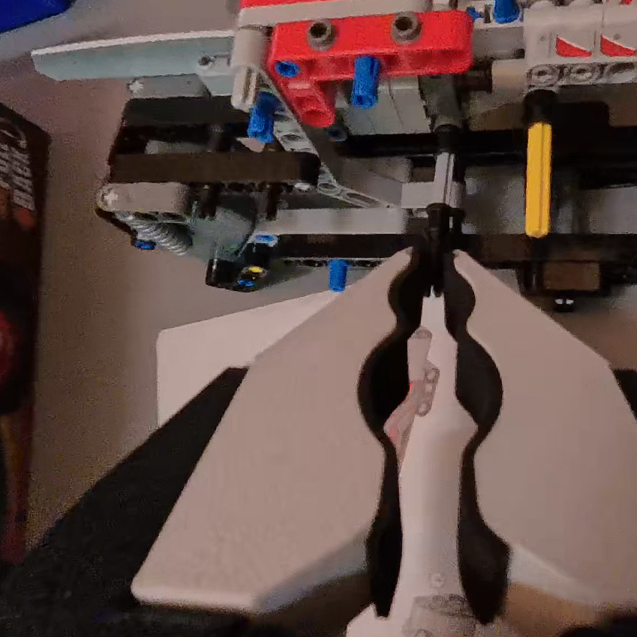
1. How long would a straight line from the part-built lego model at [411, 99] to the yellow axle at [538, 176] be? Measure in centimetres. A rough figure will do.
3 cm
2. For this image, determine the depth of point [608, 509].
1) 15 cm
2) 7 cm
2)
3. In three-dimensional space, how far apart are point [30, 420] and the thin black axle at [444, 225]?
1) 36 cm
2) 17 cm
3) 75 cm
2)
